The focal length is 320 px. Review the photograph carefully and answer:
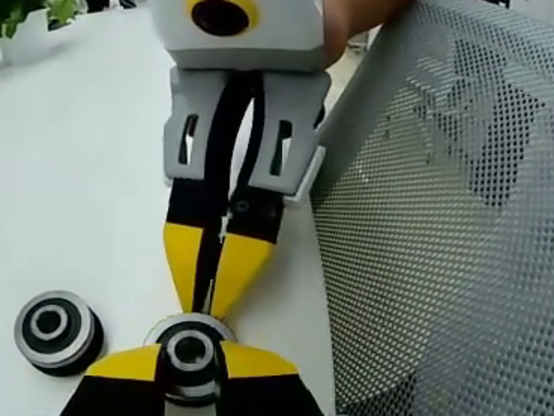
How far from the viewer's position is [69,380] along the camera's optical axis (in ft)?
0.36

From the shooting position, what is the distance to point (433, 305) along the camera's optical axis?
149 millimetres

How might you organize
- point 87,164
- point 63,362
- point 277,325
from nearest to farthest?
point 63,362 → point 277,325 → point 87,164

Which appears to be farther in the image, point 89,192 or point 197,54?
point 89,192

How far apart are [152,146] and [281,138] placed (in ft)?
0.56

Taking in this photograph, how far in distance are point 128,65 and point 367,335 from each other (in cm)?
53.8

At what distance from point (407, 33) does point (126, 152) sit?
0.26 metres

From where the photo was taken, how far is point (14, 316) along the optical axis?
0.410ft

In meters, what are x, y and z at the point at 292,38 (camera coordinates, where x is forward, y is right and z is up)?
(0.119, 0.009, 0.069)

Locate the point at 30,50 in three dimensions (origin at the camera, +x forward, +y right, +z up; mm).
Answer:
(533, -575, 395)

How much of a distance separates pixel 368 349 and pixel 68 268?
18.0 centimetres

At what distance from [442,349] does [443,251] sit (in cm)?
5.1

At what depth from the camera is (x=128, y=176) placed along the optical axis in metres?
0.23

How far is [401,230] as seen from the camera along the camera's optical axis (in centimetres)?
18.7

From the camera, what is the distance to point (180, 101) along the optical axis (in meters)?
0.15

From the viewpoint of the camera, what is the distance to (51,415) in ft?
0.31

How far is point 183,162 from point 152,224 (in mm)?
67

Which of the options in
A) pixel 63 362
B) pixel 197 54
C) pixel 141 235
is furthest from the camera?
pixel 141 235

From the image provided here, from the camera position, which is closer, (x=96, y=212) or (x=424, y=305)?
(x=424, y=305)

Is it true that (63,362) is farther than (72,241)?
No

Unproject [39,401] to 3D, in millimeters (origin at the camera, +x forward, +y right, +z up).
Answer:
(97, -103, -93)

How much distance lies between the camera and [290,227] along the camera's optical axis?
215 mm

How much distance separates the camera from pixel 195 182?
5.77 inches
